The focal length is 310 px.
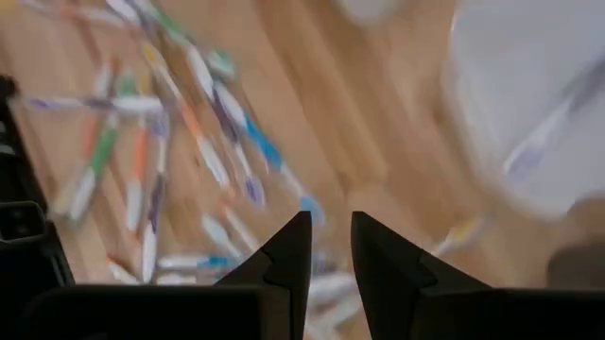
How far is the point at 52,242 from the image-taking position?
0.347 metres

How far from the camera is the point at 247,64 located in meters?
0.304

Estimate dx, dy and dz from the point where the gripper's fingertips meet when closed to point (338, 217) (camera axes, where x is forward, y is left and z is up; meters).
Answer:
(0.169, -0.022, -0.023)

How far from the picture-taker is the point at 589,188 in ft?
0.759

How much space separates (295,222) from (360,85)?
0.699 feet

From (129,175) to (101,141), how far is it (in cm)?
5.2

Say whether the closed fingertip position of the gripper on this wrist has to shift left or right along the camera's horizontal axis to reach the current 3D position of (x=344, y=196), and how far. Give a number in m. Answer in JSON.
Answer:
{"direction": "right", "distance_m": 0.027}

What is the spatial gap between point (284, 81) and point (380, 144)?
0.110 metres

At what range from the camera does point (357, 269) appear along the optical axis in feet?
0.316

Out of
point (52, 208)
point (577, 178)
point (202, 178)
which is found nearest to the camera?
point (577, 178)

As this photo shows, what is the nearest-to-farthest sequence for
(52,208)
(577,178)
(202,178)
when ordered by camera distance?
(577,178) < (202,178) < (52,208)

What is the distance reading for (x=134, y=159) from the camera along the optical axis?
0.330 metres

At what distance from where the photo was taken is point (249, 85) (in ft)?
0.994

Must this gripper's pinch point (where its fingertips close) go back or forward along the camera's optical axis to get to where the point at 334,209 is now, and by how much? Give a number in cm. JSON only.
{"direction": "forward", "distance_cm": 17.1}

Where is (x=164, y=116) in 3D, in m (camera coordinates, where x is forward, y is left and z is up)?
(0.321, 0.146, 0.058)

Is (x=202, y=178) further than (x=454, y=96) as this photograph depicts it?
Yes

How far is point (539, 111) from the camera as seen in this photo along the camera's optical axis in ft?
0.785

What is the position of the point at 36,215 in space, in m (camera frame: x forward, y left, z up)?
(0.340, 0.298, -0.050)

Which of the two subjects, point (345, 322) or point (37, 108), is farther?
point (37, 108)

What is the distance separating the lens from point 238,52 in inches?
12.07

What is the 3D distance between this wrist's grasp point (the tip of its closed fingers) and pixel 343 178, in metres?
0.172

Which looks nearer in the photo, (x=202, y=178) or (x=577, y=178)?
(x=577, y=178)

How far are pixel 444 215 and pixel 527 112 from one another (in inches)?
4.09

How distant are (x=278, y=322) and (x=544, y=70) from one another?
29.3 cm

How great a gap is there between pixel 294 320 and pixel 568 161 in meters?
0.267

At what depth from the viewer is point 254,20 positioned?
30.4cm

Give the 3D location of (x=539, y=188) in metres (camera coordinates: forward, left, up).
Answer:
(0.240, -0.187, -0.013)
